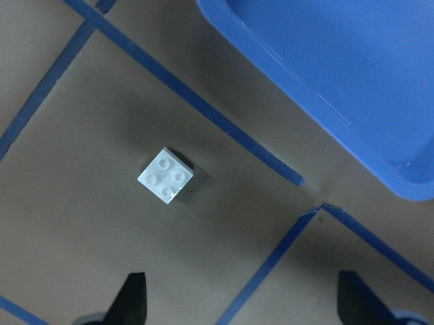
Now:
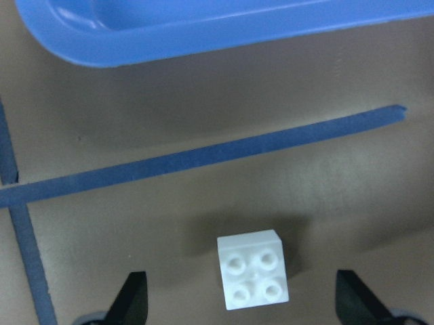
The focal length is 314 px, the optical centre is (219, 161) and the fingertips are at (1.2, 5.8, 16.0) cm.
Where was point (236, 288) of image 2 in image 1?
[151, 173]
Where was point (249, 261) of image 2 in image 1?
[170, 169]
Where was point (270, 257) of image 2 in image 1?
[180, 177]
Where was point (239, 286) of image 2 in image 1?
[153, 174]
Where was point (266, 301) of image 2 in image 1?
[158, 194]
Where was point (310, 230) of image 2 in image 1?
[210, 188]
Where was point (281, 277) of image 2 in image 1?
[175, 191]
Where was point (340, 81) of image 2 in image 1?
[291, 141]
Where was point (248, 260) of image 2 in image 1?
[170, 168]
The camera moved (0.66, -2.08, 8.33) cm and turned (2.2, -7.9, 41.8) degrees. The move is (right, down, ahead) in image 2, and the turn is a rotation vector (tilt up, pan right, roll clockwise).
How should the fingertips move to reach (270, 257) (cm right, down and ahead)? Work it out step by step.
In image 1: (180, 177)
Lens distortion: small
Without the rotation = (180, 177) rotated by (-2.2, 7.9, -41.8) degrees = (244, 195)
Shift in y = 195 - 257 = -62 px
Pixels from centre = 195 - 161 = 34 px
Depth = (focal length * move down - pixels from centre * move ahead) / shift = (314 * (-2.08) - 34 * 8.33) / (-62) = (-653.12 - 283.22) / (-62) = -936.34 / (-62) = 15.1 cm
Right of the camera = (x - centre x) * depth / focal length = (270 - 219) * 15.1 / 314 = 2.5 cm
Down from the camera = (y - centre y) * depth / focal length = (257 - 161) * 15.1 / 314 = 4.6 cm
From the fingertips = (right, down, depth) - fingertips = (2.5, 4.6, 15.1) - (1.2, 5.8, 16.0) = (1.3, -1.2, -0.9) cm
If I closed now, would that point be between the fingertips? maybe
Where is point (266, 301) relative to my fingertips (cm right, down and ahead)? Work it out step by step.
In image 1: (158, 194)
Lens distortion: small
Without the rotation = (158, 194) rotated by (-2.2, 7.9, -41.8) degrees = (239, 222)
Shift in y = 222 - 301 = -79 px
Pixels from centre = 222 - 161 = 61 px
Depth = (focal length * move down - pixels from centre * move ahead) / shift = (314 * (-2.08) - 61 * 8.33) / (-79) = (-653.12 - 508.13) / (-79) = -1161.25 / (-79) = 14.7 cm
Right of the camera = (x - centre x) * depth / focal length = (266 - 219) * 14.7 / 314 = 2.2 cm
Down from the camera = (y - centre y) * depth / focal length = (301 - 161) * 14.7 / 314 = 6.6 cm
From the fingertips = (right, down, depth) - fingertips = (2.2, 6.6, 14.7) - (1.2, 5.8, 16.0) = (1.0, 0.8, -1.3) cm
If I closed now, would that point be between the fingertips? yes
